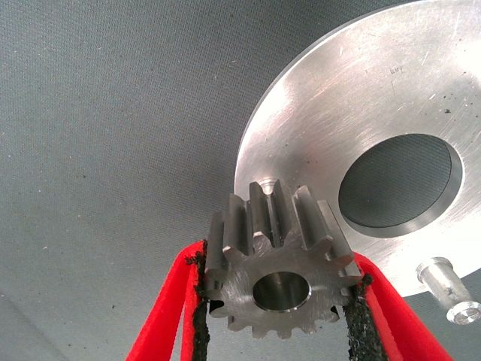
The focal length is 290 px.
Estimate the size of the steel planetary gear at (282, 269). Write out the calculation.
Actual size ≈ 4.4 cm
Opposite edges: (281, 338), (285, 187)
Size in pixels = √((285 - 281)² + (338 - 187)²) = 151 px
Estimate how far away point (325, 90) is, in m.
0.10
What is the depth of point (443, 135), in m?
0.11
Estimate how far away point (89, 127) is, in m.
0.11
